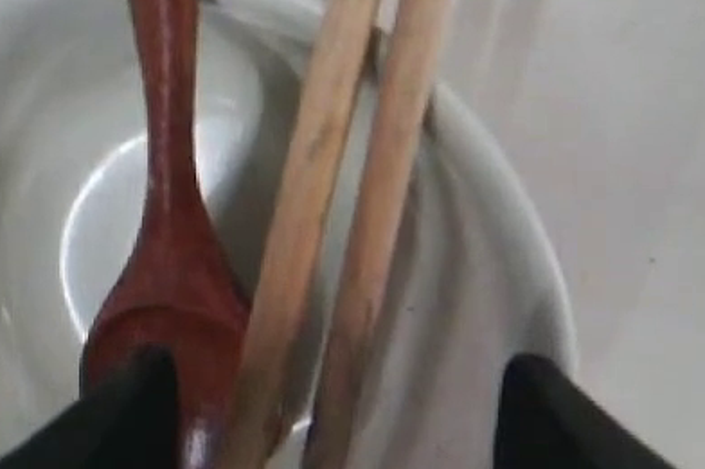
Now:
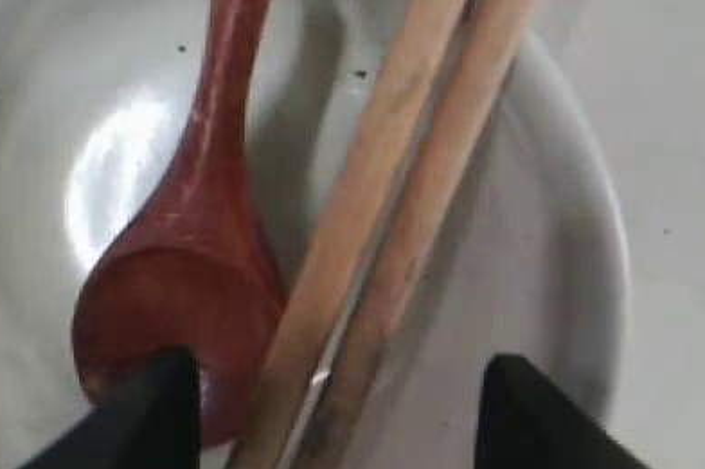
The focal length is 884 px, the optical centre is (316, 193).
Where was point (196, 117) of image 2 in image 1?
[152, 183]
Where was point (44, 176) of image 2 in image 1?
[42, 238]
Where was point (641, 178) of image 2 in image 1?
[609, 218]
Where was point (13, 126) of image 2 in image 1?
[10, 193]
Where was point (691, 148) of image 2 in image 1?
[656, 186]
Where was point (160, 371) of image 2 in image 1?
on the gripper
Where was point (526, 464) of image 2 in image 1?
on the gripper
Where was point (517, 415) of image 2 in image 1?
on the gripper
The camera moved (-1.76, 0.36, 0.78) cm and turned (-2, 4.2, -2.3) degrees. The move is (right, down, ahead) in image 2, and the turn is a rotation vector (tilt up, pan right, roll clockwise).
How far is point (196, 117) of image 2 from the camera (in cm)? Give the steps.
Same point in image 1: (152, 183)
Lens distortion: small
With the camera's turn undone = (152, 183) rotated by (2, -4.2, 2.3) degrees = (85, 144)
Disparity in x = 85 - 196 = -111 px
Pixels from centre = 85 - 316 = -231 px
Depth = (focal length · move right - pixels from centre · move ahead) / disparity = (884 · (-1.76) - (-231) · 0.78) / (-111) = (-1555.84 - (-180.18)) / (-111) = -1375.66 / (-111) = 12.4 cm
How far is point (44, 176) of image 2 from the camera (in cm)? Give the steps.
Same point in image 1: (42, 238)
Lens distortion: small
With the camera's turn undone = (42, 238) rotated by (2, -4.2, 2.3) degrees = (-32, 195)
Disparity in x = -32 - 44 = -76 px
Pixels from centre = -32 - 316 = -348 px
Depth = (focal length · move right - pixels from centre · move ahead) / disparity = (884 · (-1.76) - (-348) · 0.78) / (-76) = (-1555.84 - (-271.44)) / (-76) = -1284.4 / (-76) = 16.9 cm
